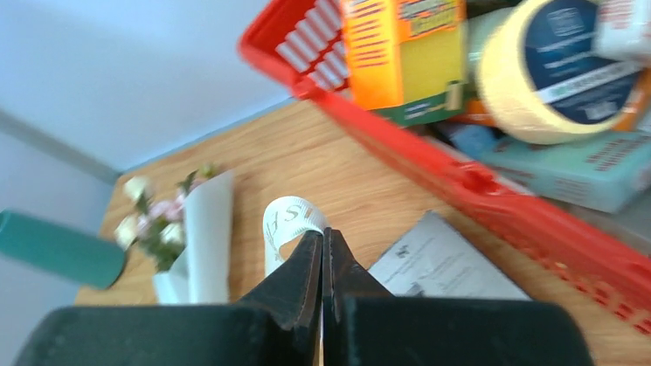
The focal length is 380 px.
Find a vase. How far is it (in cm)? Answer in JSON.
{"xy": [63, 251], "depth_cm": 65.8}
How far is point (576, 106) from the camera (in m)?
0.254
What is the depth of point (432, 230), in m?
0.402
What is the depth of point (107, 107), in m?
0.774
